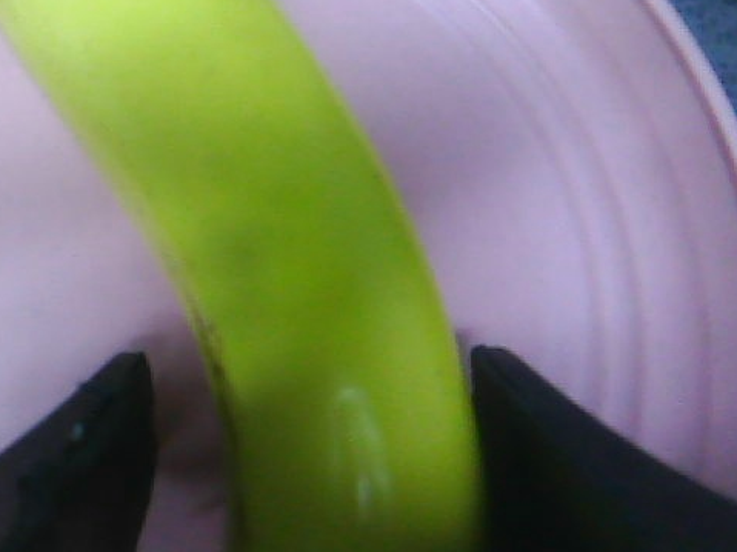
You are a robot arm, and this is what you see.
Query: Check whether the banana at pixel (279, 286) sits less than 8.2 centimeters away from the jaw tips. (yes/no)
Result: Yes.
